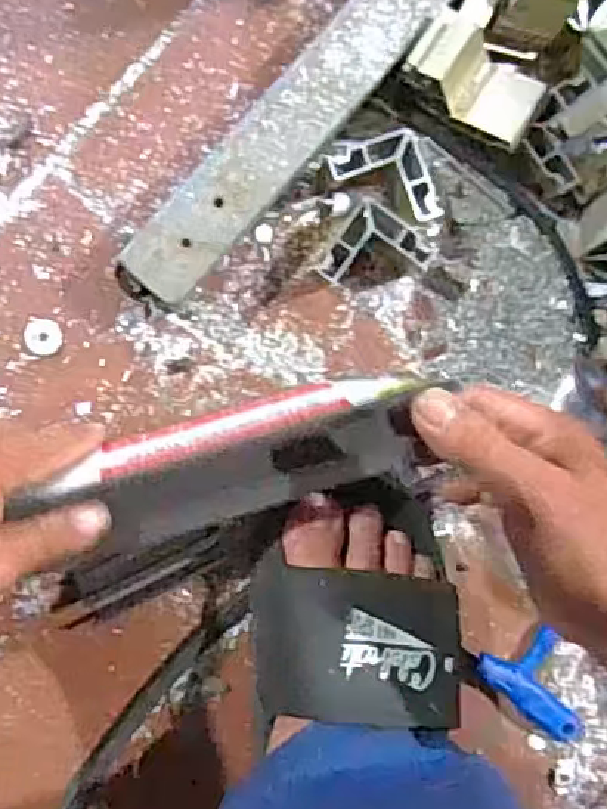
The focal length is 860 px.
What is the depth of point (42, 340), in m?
0.47
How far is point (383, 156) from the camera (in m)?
0.46
